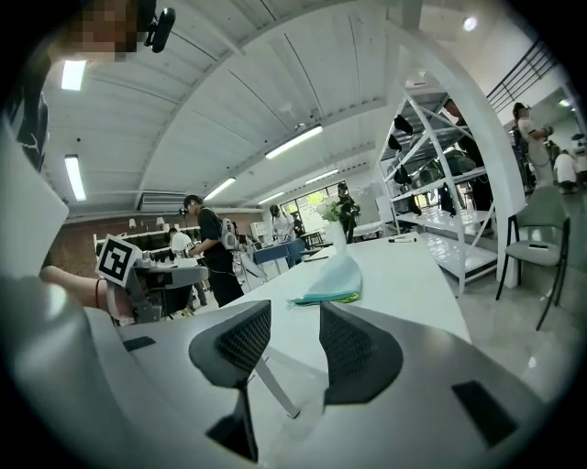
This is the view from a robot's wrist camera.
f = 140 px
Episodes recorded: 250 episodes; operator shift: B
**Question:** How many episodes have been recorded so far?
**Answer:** 250 episodes

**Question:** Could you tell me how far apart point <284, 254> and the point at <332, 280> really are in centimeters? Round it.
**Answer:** ~204cm.

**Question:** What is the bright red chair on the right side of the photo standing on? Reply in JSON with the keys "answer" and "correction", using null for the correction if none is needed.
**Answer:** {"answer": "the floor", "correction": "The chair is not bright red; it is a grey-green colour."}

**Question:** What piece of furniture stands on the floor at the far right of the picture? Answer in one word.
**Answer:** Chair

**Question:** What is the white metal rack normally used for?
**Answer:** It is normally used for storing things on its shelves.

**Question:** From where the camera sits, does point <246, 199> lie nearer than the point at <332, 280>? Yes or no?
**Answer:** No.

